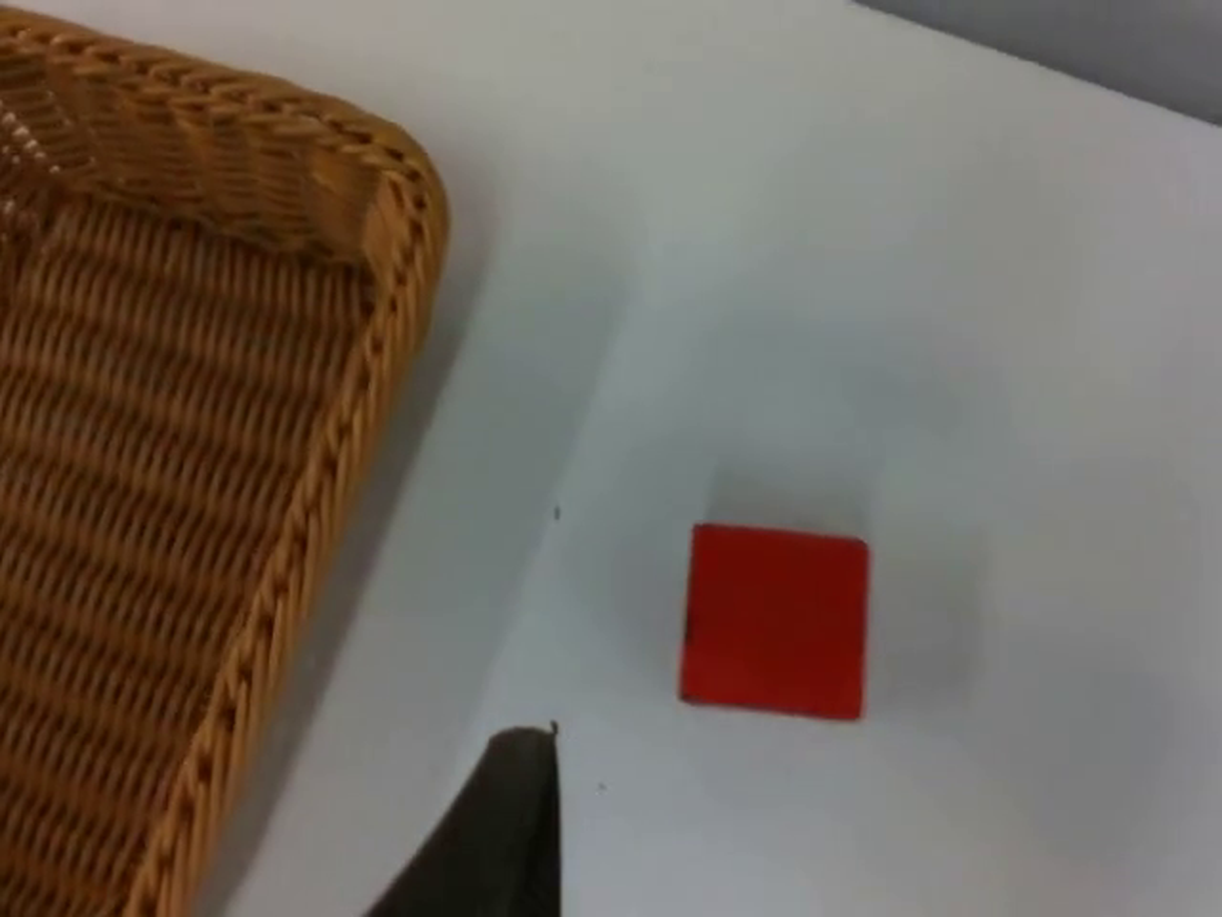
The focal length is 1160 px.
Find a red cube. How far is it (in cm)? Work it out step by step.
Pixel: (778, 619)
Edge pixels: (769, 712), (786, 529)
Span in the image = sqrt((786 - 769)^2 + (712 - 529)^2) = 184 px
True span: about 4.9 cm
Depth = focal length * true span / span in the image = 1160 * 4.9 / 184 = 30.9 cm
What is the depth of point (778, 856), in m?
0.346
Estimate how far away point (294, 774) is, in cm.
36.6
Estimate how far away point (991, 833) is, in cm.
34.2
